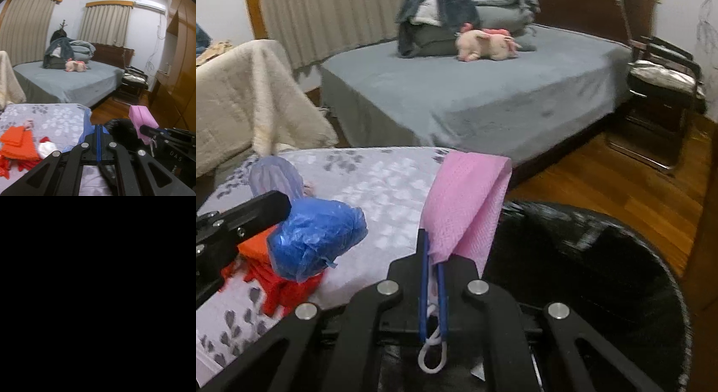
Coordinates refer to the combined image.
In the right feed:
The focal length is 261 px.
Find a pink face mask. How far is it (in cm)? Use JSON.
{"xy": [463, 210], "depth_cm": 11.1}
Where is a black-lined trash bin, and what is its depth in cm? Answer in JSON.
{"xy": [599, 278], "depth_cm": 26.9}
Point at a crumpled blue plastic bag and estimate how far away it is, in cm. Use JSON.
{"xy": [318, 237], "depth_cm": 13.7}
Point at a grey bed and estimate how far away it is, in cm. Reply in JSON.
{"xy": [472, 96], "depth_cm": 78.8}
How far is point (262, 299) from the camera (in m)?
0.264
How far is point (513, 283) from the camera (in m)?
0.318
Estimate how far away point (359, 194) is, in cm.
41.2
